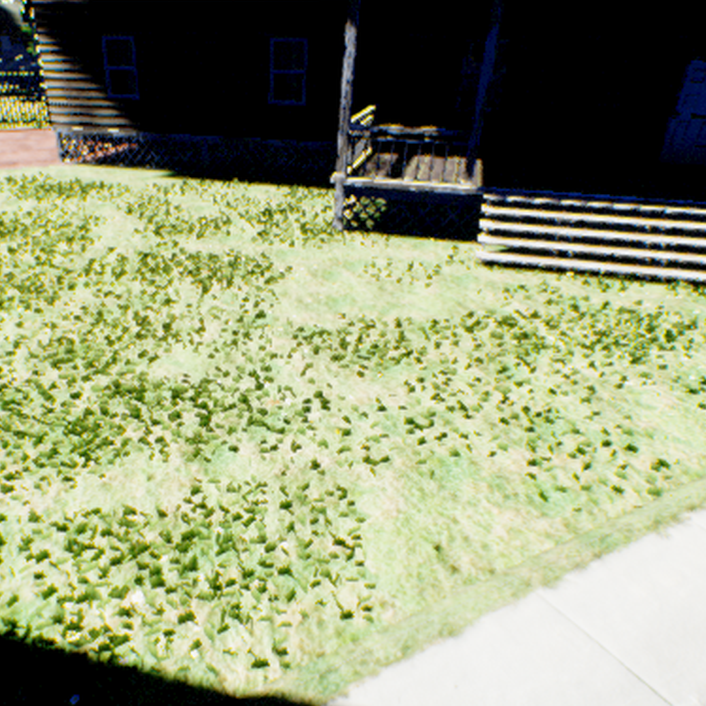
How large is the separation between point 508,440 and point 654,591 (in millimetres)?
2123

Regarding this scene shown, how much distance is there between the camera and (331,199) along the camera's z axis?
16.3m

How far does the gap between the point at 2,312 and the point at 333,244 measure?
650cm

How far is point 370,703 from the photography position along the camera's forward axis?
353 centimetres

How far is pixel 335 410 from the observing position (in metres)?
6.76

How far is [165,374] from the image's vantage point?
7.16 metres

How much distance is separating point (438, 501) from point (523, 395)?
242cm

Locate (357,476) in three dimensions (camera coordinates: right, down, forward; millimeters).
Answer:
(20, 1185, 5709)

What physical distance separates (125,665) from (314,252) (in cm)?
942

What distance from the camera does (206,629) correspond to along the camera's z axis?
3.89 m

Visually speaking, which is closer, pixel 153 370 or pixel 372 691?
pixel 372 691

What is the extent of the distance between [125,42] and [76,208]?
36.5ft

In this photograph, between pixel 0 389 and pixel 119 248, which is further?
pixel 119 248

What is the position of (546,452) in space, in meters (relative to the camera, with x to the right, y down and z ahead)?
(1.90, 1.03, 6.40)

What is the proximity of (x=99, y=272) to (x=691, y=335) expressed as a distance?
362 inches

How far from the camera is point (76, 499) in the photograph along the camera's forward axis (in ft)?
16.3

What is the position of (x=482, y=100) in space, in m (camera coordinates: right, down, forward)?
(2.24, -4.54, 12.09)

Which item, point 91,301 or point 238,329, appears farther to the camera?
point 91,301

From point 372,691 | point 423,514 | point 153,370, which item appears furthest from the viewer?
point 153,370

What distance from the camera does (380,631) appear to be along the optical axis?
4.11m

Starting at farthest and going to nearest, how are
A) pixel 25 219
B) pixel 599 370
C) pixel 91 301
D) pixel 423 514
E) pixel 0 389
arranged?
pixel 25 219 → pixel 91 301 → pixel 599 370 → pixel 0 389 → pixel 423 514

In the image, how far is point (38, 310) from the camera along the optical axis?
27.9 feet

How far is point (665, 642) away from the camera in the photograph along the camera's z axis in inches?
168
